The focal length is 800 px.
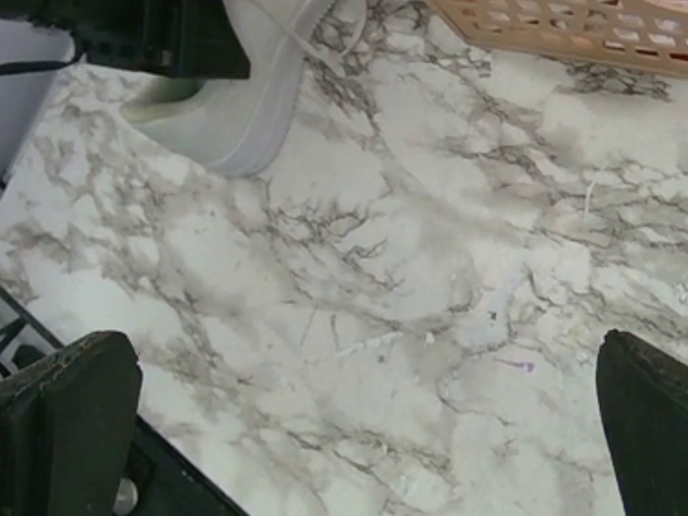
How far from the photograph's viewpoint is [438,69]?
1.834 feet

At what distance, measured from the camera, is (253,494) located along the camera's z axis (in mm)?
577

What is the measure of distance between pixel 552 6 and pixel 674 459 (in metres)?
0.383

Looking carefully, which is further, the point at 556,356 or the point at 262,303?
the point at 262,303

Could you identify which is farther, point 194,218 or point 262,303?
point 194,218

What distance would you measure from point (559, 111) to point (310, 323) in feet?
0.743

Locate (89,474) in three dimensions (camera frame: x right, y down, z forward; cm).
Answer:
(-4.0, 3.4, 12.9)

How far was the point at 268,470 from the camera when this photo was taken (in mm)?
574

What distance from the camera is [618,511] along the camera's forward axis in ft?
1.447

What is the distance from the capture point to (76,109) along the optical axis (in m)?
0.768

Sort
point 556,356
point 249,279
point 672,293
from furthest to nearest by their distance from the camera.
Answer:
1. point 249,279
2. point 556,356
3. point 672,293

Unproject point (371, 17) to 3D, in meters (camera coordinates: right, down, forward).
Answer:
(0.022, -0.181, 0.600)

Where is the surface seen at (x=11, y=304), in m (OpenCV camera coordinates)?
(-0.307, 0.043, 0.763)

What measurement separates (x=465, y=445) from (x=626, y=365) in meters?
0.384

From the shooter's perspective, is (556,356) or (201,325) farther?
(201,325)

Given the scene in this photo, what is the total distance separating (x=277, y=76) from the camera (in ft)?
1.946

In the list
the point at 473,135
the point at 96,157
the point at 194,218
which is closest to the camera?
the point at 473,135

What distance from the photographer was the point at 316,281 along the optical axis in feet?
1.910

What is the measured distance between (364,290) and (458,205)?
0.291 feet

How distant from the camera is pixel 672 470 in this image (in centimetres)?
10.7

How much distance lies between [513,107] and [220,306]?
26.9 cm

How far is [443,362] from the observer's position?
1.692 feet

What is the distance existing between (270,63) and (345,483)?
30.1cm
